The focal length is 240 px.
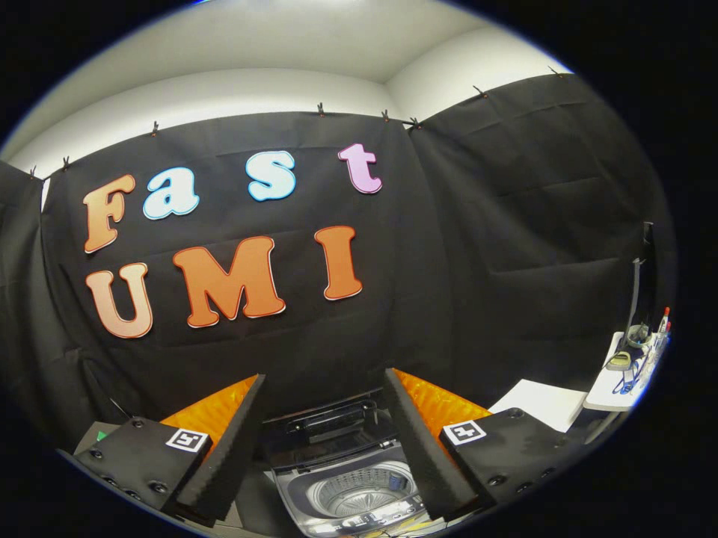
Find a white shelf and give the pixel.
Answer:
[603,394]

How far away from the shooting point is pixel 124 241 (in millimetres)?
609

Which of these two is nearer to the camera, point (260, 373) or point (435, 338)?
point (260, 373)

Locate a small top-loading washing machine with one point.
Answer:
(354, 486)

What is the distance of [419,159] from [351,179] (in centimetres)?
46.2

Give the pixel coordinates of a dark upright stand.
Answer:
(639, 291)

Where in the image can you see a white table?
[541,403]

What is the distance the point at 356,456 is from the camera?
0.438 metres

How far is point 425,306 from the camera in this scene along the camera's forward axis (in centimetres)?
113.2

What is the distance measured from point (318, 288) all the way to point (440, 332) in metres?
0.676

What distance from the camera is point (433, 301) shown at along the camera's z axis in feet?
3.771

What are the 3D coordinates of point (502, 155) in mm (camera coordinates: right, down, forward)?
(666, -584, 842)

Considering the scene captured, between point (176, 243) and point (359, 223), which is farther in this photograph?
point (359, 223)

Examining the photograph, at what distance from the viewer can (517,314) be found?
0.921m

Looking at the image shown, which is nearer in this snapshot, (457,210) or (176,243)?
(176,243)

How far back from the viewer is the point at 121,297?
1.965 feet

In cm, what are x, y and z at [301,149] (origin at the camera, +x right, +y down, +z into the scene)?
(-23.1, -60.2, 93.1)

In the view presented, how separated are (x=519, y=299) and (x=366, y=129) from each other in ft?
3.877

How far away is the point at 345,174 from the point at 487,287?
861 mm

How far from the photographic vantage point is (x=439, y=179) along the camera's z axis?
1120 millimetres

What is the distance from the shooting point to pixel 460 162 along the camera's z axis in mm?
1026
